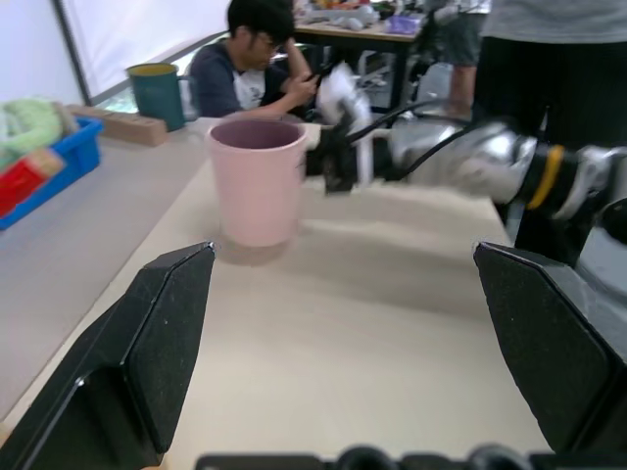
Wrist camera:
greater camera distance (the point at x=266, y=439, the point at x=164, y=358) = the point at x=266, y=439
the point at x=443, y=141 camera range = 33.6 cm
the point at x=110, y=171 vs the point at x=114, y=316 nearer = the point at x=114, y=316
